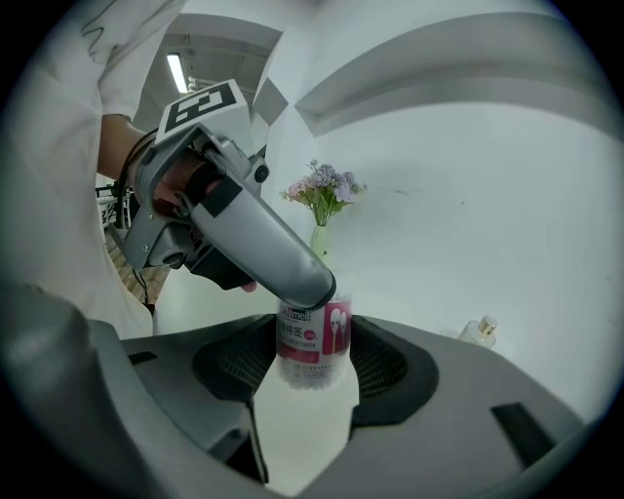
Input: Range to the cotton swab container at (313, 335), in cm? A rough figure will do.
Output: 8 centimetres or so.
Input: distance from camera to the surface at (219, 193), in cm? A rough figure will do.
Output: 6 centimetres.
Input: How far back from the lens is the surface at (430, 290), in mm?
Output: 325 millimetres from the camera.
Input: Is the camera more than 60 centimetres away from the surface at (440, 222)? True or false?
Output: False
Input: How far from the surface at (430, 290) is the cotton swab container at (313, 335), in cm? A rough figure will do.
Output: About 40 centimetres, straight-line.
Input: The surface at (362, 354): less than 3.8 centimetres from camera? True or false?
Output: False
